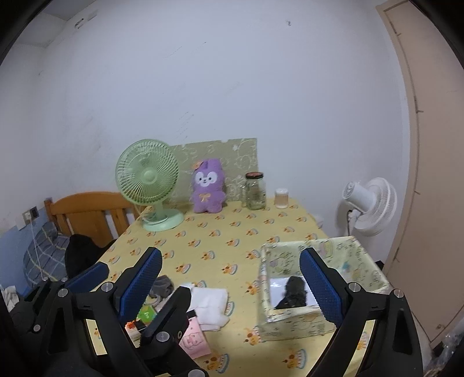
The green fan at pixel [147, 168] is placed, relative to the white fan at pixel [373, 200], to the left in this shot.
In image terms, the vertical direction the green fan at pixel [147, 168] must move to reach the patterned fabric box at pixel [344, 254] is down.
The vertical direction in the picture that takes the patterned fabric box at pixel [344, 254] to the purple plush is up.
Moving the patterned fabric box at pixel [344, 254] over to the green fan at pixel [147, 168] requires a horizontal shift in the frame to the left.
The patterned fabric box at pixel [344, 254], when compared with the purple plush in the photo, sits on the right.
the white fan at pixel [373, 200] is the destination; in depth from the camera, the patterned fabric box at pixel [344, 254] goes farther
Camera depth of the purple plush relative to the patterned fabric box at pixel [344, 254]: farther.
